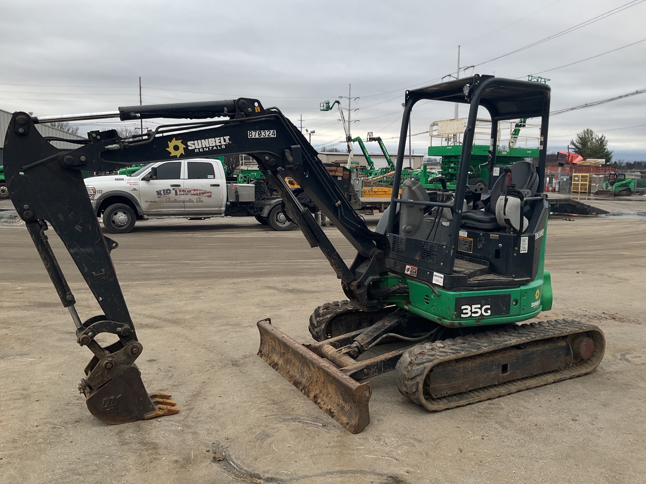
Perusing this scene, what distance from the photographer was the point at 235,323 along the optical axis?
7324 millimetres

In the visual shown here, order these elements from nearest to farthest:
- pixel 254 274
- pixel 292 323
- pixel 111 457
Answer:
pixel 111 457 < pixel 292 323 < pixel 254 274

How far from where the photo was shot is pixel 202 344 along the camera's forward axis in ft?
21.1

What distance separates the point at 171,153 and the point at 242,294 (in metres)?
4.71

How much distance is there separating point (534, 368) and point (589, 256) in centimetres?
926

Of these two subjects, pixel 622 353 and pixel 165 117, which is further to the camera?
pixel 622 353

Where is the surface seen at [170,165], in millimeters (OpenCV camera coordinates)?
(-4531, -2278, 15938)

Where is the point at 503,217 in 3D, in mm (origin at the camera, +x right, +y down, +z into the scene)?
(1767, -236, 5266)

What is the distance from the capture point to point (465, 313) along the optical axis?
16.6 ft

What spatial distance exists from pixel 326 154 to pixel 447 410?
6565cm

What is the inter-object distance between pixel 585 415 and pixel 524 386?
2.06ft

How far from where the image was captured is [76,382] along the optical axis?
17.0 feet

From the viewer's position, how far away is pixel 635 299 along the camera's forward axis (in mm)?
9016

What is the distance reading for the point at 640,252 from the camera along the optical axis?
14.1 meters

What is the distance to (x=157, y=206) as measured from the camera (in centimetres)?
1574

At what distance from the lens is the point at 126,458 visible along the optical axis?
3.86m

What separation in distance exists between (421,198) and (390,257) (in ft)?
2.35

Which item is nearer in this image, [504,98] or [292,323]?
[504,98]

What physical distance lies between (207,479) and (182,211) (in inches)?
520

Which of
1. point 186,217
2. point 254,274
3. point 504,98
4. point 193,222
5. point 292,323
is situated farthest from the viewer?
point 193,222

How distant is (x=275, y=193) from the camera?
60.8 ft

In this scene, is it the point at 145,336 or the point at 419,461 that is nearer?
the point at 419,461

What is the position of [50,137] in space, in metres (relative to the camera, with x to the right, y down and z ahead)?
(-2.04, -0.78, 4.03)
